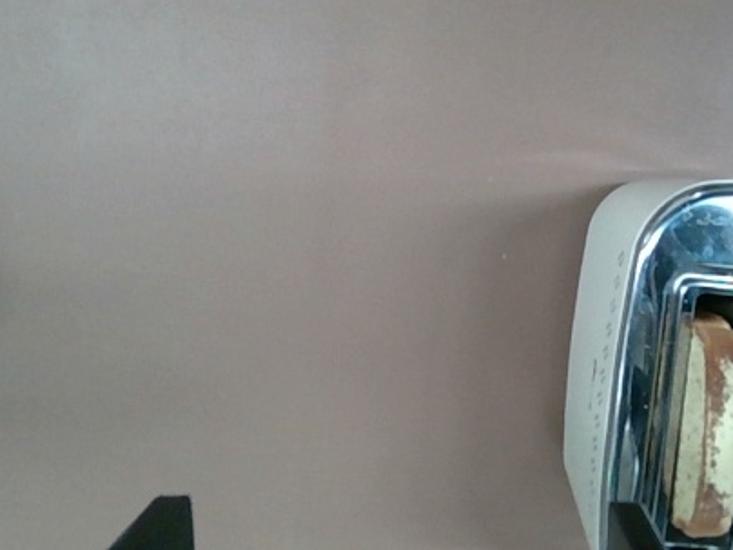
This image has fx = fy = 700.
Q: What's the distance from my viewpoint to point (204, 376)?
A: 0.571 metres
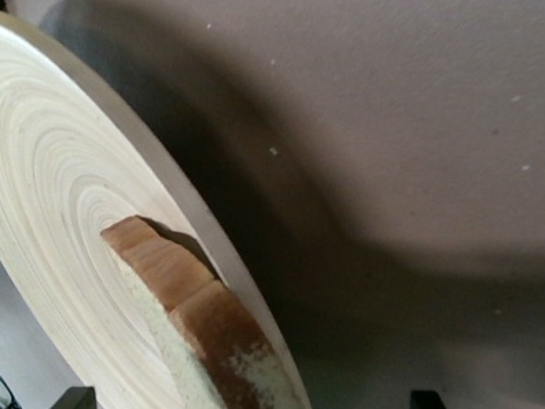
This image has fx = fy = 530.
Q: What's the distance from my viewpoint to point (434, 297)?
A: 0.162 metres
